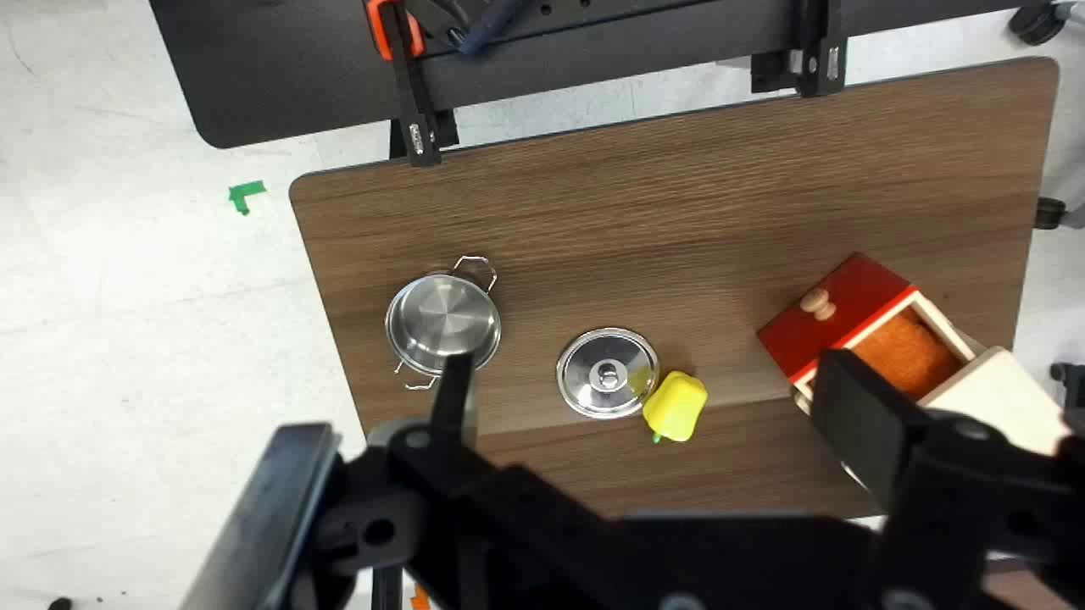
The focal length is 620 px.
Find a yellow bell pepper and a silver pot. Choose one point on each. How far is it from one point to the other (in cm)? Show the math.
Yellow bell pepper: pixel (676, 406), depth ≈ 58.2 cm
Silver pot: pixel (445, 318), depth ≈ 57.1 cm
Difference in the image plane ≈ 22.9 cm
Depth difference = 58.2 - 57.1 = 1.1 cm
Total distance = √(difference in the image plane² + depth difference²) = √(22.9² + 1.1²) = 22.9 cm
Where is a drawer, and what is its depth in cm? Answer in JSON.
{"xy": [838, 316], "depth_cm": 51.8}
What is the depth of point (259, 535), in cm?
8.9
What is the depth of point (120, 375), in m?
1.428
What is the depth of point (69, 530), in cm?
161.8
